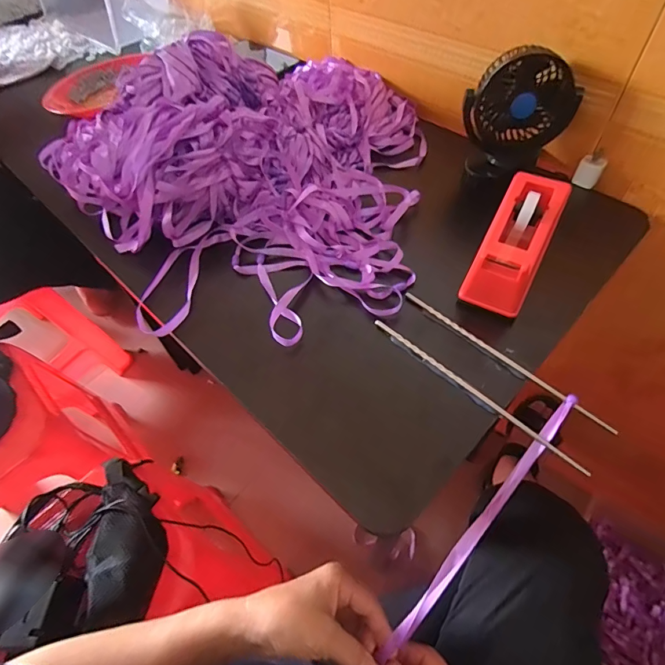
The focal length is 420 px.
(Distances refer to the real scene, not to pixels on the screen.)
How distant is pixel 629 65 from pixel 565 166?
0.121 m

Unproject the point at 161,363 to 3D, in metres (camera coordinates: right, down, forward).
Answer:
(-0.564, 0.102, 1.400)

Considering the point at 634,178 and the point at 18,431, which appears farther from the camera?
the point at 18,431

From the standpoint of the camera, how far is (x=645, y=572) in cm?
88.9

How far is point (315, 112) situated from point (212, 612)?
1.971ft

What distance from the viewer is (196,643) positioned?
33.3 centimetres

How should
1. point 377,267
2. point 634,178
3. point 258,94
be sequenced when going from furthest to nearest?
1. point 258,94
2. point 634,178
3. point 377,267

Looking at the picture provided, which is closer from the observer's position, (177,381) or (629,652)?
(629,652)

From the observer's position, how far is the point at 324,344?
1.427 feet

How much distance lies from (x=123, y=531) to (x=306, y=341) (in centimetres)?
38.7

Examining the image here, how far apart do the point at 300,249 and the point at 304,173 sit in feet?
0.409

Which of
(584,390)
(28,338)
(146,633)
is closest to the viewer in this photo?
(146,633)

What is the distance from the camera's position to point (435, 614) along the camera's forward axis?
1.429ft

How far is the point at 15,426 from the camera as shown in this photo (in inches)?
27.87

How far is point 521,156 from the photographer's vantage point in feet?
1.815

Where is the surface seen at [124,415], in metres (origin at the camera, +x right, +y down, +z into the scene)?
(-0.573, 0.227, 1.166)

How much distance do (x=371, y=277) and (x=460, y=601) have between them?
1.139 ft

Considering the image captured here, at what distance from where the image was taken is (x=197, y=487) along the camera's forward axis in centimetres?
110.7

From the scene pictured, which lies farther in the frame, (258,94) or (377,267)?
(258,94)

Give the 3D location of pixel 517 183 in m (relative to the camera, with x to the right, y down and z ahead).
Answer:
(0.199, -0.160, 0.455)

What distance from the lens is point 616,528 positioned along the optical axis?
92.4cm

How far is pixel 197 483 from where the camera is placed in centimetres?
112.3

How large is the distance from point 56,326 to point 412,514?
3.921 feet
